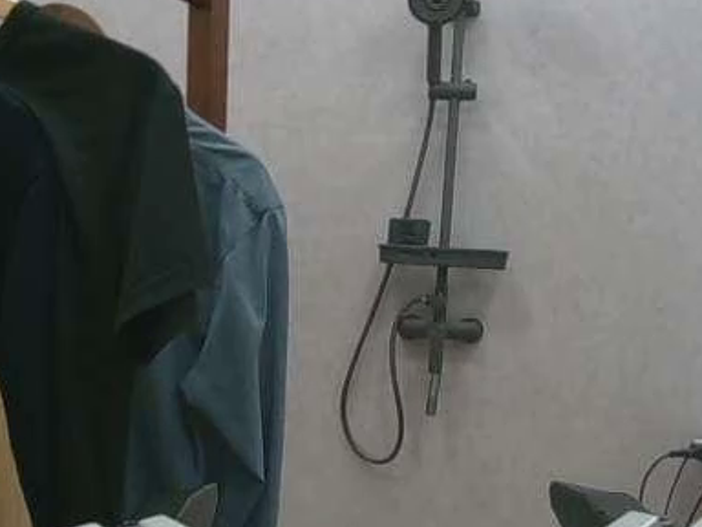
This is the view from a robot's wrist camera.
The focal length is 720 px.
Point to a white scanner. This image doesn't seem to have a white scanner in it.
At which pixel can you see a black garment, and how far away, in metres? (117, 247), 0.56 metres
